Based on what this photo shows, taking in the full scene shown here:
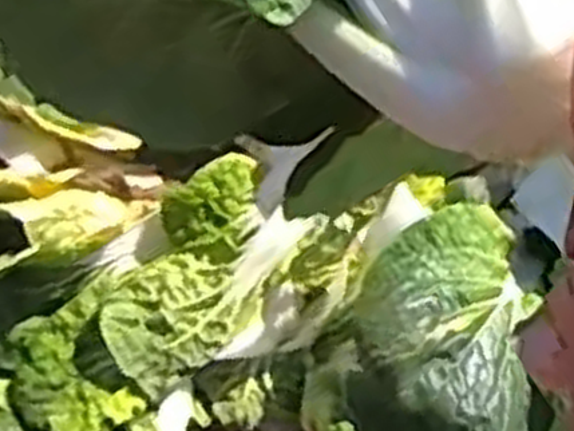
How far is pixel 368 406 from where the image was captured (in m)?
0.566

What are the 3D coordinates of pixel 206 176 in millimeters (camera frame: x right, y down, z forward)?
(-45, -24, 636)

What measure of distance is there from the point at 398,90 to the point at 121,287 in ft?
1.330

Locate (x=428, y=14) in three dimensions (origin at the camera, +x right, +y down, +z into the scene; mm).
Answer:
(36, -52, 264)

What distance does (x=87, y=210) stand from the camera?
2.034 ft

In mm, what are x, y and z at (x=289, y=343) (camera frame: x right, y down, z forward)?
(4, 75, 639)

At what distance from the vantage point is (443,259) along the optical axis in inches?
22.82

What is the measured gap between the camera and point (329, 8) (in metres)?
0.277

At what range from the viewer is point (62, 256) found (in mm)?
605

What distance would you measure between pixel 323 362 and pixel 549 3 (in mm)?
398

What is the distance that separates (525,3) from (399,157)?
0.575 feet

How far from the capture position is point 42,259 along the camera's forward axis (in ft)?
1.955

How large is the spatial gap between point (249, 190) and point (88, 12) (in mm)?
348

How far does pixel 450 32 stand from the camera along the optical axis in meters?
0.260

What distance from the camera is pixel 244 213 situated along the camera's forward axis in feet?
2.131

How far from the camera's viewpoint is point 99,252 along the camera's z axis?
65.3 centimetres
